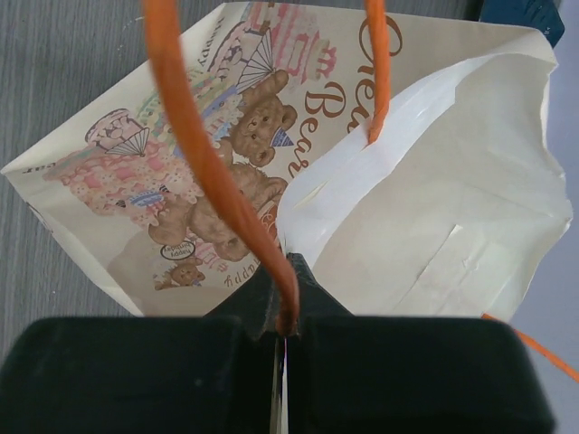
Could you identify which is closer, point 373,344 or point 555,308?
point 373,344

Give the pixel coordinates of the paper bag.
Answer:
[434,225]

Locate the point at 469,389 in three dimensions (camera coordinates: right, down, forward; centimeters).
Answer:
(1.6, 1.5, 3.1)

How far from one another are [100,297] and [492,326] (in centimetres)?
34.3

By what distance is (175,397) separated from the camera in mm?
30

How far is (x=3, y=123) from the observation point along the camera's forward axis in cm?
25.2

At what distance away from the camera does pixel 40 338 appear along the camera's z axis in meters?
0.033

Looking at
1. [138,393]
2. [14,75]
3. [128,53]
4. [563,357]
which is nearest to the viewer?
[138,393]

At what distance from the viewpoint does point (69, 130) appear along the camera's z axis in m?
0.268

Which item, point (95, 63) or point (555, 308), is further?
point (555, 308)

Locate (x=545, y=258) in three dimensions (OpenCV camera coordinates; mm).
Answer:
(424, 69, 585)

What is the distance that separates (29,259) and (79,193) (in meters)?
0.074

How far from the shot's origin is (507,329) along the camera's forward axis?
35mm

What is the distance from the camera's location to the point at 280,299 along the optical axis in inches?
3.60

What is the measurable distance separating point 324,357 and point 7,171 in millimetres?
311

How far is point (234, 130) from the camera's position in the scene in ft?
0.940

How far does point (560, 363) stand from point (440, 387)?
70.4 cm

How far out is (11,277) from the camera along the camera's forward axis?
0.276 m
